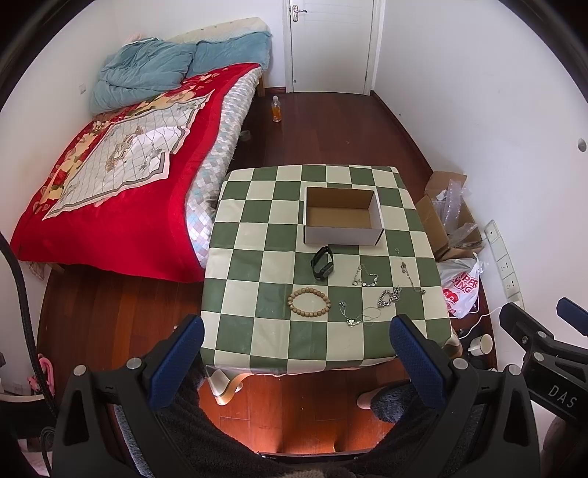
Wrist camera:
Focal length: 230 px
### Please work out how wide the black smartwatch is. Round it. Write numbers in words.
Five centimetres

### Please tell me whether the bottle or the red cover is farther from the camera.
The bottle

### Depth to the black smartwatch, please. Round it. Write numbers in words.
Forty-five centimetres

